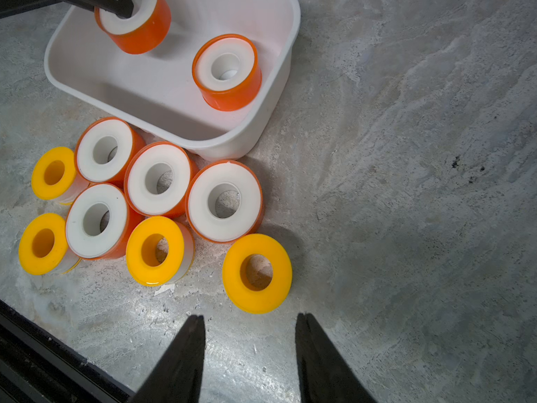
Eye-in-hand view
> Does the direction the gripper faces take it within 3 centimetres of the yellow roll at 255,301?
no
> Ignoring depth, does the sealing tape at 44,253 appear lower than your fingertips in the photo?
no
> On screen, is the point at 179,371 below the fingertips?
yes
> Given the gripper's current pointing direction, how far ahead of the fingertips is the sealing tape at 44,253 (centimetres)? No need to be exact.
13 centimetres
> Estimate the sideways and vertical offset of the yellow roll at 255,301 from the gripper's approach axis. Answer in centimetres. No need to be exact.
right 1 centimetre; down 6 centimetres
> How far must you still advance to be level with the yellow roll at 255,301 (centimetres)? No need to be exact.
7 centimetres
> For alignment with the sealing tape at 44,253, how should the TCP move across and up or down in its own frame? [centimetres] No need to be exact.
left 21 centimetres; down 7 centimetres
